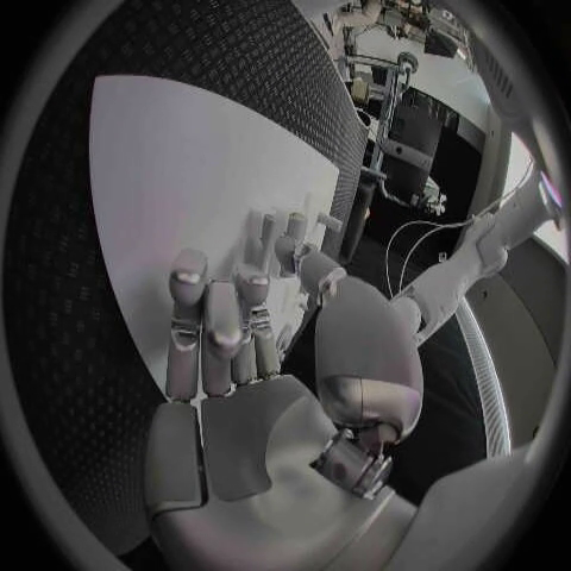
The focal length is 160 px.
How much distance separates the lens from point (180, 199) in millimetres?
78

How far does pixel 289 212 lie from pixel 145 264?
0.158 m

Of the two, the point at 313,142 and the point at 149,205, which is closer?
the point at 149,205

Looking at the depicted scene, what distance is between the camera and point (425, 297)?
0.891 ft

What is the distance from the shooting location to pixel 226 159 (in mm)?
93

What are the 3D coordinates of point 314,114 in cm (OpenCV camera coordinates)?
(4.4, -17.7, 16.2)

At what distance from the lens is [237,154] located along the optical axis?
0.321 feet

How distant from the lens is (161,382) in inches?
4.04

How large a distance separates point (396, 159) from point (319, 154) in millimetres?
1092

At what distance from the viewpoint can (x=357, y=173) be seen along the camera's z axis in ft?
1.676

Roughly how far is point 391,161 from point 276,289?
119.6cm

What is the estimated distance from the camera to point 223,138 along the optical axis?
0.084 metres

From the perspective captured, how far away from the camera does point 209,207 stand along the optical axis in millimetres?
98

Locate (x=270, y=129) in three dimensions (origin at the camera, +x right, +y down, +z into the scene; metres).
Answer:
(-0.009, -0.106, 0.112)

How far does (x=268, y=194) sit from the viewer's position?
144 mm

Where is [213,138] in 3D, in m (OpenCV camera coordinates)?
(-0.041, -0.072, 0.078)

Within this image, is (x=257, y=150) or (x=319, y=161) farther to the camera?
(x=319, y=161)

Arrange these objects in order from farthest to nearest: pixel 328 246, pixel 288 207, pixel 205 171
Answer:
pixel 328 246, pixel 288 207, pixel 205 171

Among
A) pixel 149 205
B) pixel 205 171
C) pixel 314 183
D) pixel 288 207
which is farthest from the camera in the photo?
pixel 314 183

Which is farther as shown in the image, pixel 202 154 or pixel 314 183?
pixel 314 183

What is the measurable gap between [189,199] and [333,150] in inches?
11.05

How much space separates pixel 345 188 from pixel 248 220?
1.349 feet

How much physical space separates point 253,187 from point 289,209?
0.230 ft
